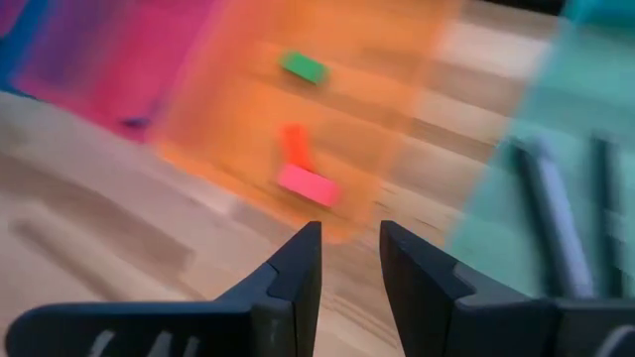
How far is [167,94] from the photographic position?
0.355 metres

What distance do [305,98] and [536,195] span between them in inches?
8.42

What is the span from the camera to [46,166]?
37.6 cm

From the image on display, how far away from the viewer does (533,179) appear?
0.807 ft

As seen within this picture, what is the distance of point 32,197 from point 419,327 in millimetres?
469

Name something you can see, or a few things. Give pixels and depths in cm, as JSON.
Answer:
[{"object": "pink-red eraser", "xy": [308, 186], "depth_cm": 28.1}, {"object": "green eraser", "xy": [302, 67], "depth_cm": 31.2}]

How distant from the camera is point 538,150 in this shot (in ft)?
0.816

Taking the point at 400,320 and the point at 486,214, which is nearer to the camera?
the point at 400,320

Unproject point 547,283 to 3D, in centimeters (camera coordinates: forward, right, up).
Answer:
(23.5, 16.5, -7.7)

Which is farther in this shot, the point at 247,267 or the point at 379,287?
the point at 247,267

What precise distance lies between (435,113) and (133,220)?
1.036 feet

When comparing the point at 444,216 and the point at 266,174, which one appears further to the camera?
the point at 266,174

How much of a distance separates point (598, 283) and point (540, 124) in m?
0.124

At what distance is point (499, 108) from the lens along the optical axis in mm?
269

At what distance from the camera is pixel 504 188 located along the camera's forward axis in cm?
25.5

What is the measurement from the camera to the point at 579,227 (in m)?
0.237

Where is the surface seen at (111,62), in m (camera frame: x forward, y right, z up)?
(0.385, -0.257, 0.141)

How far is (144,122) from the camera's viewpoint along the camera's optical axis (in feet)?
1.163
